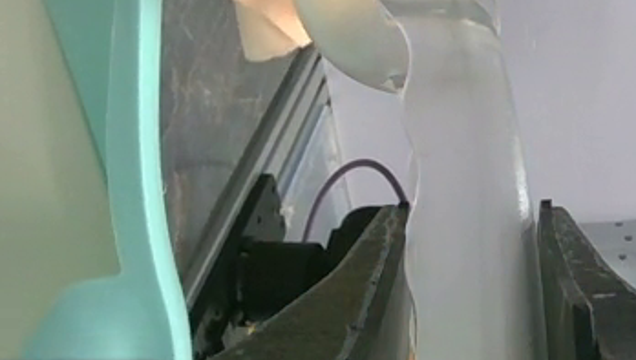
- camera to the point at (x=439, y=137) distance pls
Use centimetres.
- 13.4 centimetres
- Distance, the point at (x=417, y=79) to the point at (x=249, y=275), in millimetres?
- 511 millimetres
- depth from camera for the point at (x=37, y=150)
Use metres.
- 0.282 metres
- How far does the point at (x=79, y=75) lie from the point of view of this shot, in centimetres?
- 25.3 centimetres
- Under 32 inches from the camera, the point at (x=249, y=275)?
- Yes
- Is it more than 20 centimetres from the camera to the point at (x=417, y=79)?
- No
